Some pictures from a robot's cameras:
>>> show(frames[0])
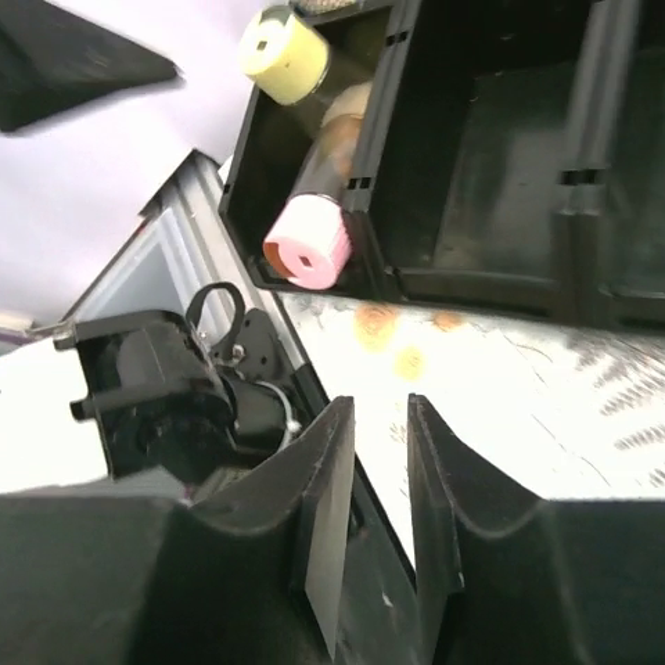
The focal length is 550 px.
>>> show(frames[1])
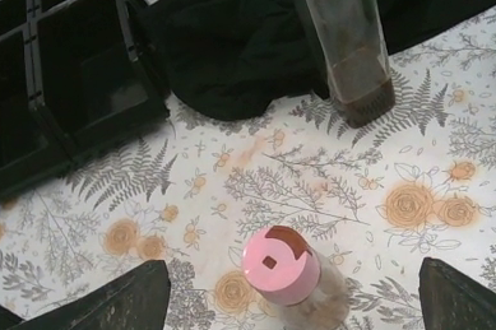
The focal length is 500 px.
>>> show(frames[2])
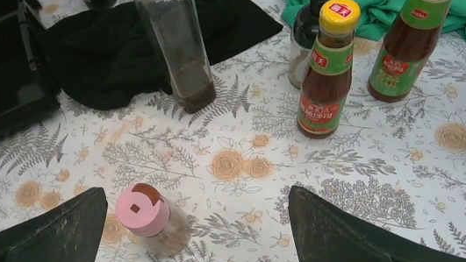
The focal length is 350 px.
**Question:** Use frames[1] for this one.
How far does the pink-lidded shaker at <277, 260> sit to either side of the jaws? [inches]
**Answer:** 0.5 in left

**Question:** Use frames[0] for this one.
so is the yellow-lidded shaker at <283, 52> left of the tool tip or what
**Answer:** yes

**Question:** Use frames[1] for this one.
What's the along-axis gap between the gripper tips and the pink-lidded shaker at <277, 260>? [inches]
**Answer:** 4.1 in

